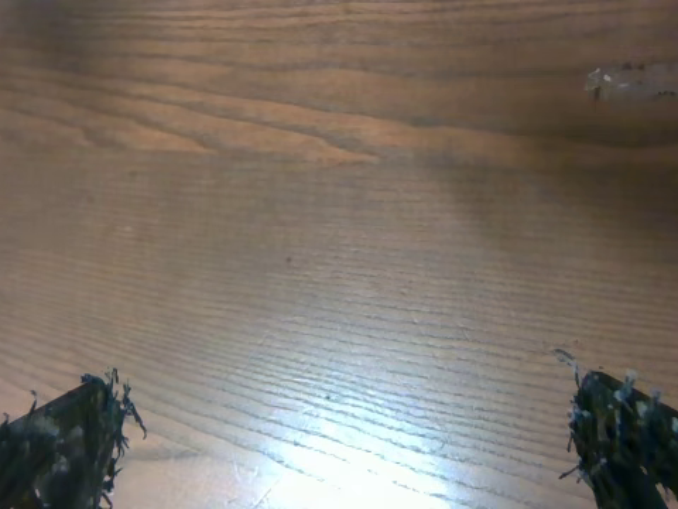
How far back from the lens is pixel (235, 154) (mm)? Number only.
274
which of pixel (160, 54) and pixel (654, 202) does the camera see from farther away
pixel (160, 54)
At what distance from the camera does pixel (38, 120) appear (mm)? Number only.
324
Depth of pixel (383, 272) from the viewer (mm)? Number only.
243
